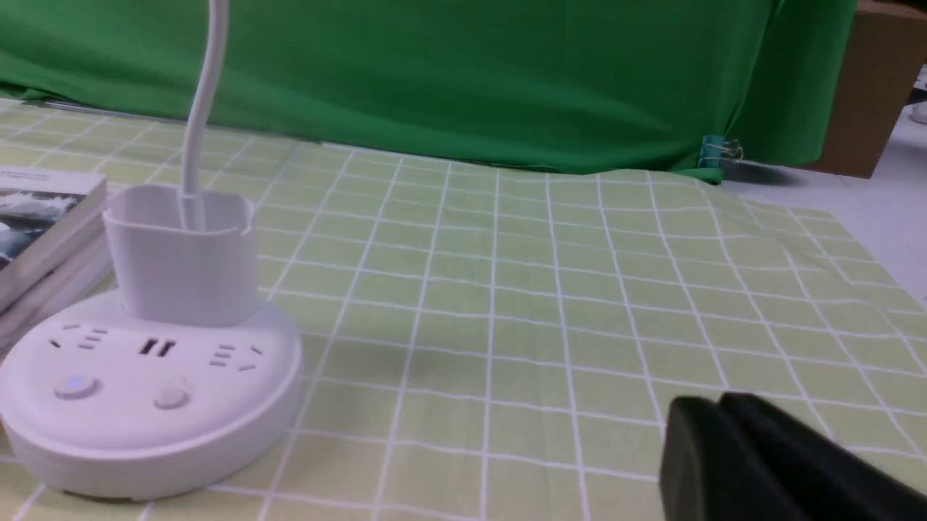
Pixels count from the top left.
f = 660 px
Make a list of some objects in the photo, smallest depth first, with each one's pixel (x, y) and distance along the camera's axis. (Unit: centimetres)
white desk lamp: [173, 380]; 30.1 cm
book: [43, 213]; 39.3 cm
book: [84, 271]; 40.6 cm
green cloth: [585, 86]; 60.6 cm
brown cardboard box: [886, 51]; 65.4 cm

